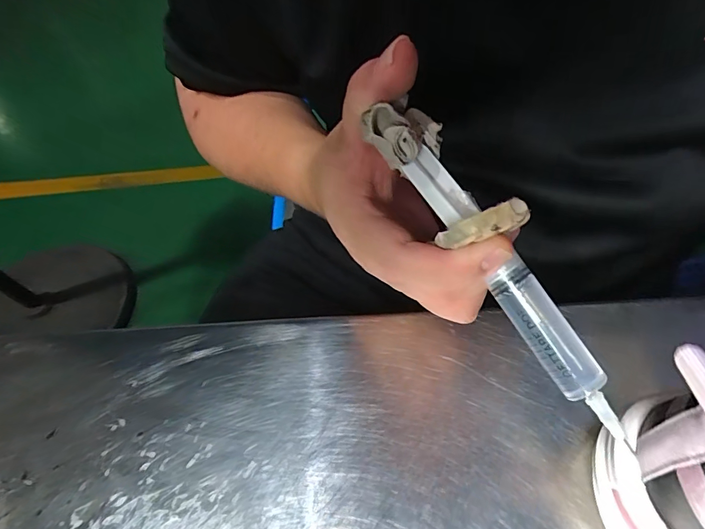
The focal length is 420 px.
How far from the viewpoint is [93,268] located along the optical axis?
3.543 ft

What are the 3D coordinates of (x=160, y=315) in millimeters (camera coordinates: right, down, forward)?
(-473, 130, 1092)

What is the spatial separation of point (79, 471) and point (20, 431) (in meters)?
0.040

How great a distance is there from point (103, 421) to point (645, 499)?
0.784ft

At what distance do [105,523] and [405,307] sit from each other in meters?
0.300

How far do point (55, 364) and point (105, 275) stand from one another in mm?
976

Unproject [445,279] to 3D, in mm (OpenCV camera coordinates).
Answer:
(34, 6, 151)

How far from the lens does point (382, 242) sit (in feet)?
0.554

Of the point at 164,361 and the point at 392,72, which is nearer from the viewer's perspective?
the point at 392,72

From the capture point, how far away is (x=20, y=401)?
0.226 metres

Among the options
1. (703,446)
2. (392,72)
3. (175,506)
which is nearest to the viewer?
(703,446)

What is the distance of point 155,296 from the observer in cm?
110.4

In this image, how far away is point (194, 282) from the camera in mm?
1200

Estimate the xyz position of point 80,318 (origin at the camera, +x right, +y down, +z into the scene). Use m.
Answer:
(-0.582, 0.118, 0.958)

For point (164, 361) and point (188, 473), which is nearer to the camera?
point (188, 473)

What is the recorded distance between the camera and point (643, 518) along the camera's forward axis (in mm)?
139

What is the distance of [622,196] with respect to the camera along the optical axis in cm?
23.5

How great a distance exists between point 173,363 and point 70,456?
60 millimetres

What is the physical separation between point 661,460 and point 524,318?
0.063 m

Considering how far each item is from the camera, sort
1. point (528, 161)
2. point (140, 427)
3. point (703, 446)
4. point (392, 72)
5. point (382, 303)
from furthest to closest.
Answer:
point (382, 303), point (528, 161), point (140, 427), point (392, 72), point (703, 446)

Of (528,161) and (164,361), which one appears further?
(528,161)

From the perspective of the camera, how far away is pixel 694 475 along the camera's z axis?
4.54 inches

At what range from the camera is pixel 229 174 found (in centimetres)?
33.8
